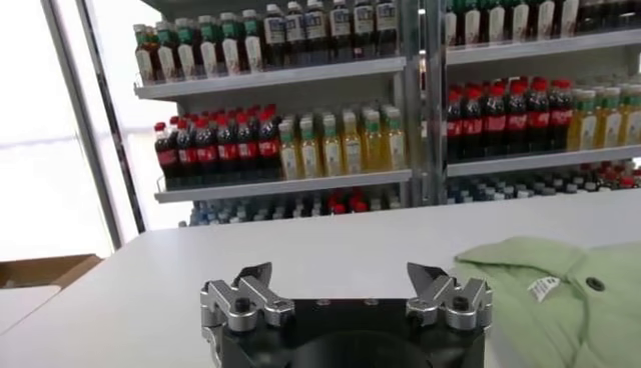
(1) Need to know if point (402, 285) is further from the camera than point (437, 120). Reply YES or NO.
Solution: NO.
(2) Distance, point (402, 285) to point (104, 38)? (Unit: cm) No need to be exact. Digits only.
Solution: 192
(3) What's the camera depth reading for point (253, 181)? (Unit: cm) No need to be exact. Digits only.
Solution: 116
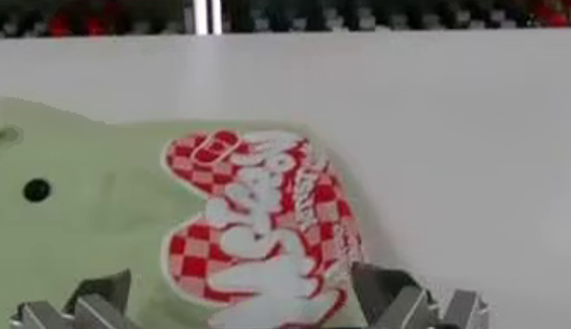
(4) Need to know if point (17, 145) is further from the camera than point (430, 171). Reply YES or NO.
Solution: NO.
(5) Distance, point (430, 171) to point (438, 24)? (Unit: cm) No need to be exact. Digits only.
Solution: 95
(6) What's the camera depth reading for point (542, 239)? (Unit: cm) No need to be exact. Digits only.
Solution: 31
